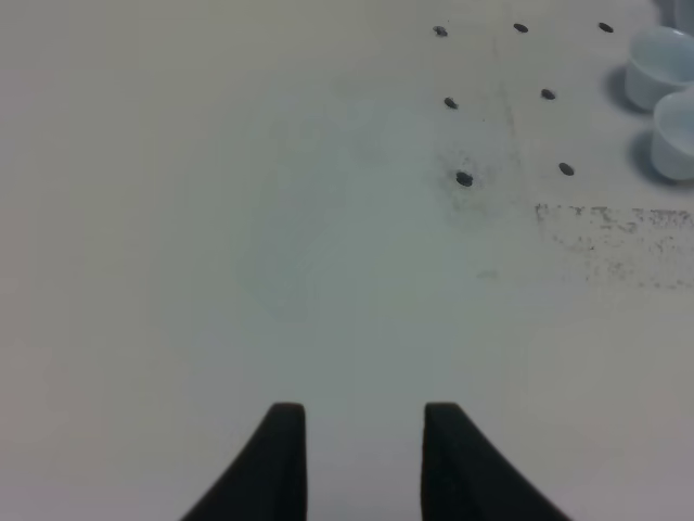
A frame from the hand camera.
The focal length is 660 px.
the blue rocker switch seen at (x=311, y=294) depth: Not in the image
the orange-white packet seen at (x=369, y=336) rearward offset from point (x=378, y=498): Not in this picture
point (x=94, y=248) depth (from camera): 39.0 cm
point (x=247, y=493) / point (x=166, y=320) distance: 29.4 cm
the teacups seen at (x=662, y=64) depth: 47.1 cm
